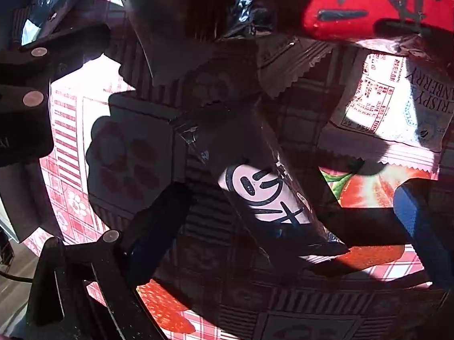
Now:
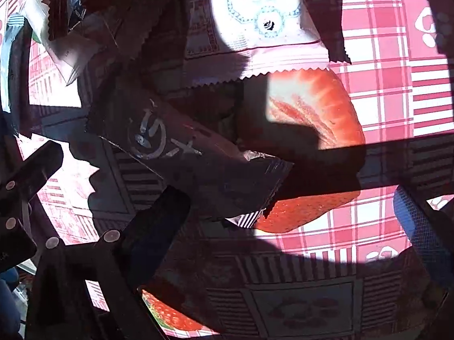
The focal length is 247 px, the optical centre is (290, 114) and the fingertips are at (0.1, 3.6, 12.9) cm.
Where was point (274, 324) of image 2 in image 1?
out of view
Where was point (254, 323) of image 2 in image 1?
[251, 338]
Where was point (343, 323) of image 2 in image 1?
out of view
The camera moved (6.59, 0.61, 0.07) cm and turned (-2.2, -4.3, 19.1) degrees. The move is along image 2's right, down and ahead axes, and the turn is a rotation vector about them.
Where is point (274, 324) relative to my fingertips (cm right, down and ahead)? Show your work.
In image 1: out of view, so can't triangulate
Depth ≈ 14.9 cm
Right of the camera ≈ -1.4 cm
Down from the camera ≈ 17.4 cm
From the fingertips = (right, down, depth) − fingertips = (-1.4, 17.4, 14.9) − (0.1, 3.6, 12.9) = (-1.5, 13.8, 2.0) cm
Would the fingertips close on that exact spot? no
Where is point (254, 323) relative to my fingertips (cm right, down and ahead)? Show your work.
In image 1: (251, 338)
Lens distortion: too large to triangulate
Depth ≈ 15.0 cm
Right of the camera ≈ -3.1 cm
Down from the camera ≈ 17.5 cm
From the fingertips = (right, down, depth) − fingertips = (-3.1, 17.5, 15.0) − (0.1, 3.6, 12.9) = (-3.2, 13.9, 2.1) cm
Would the fingertips close on that exact spot? no
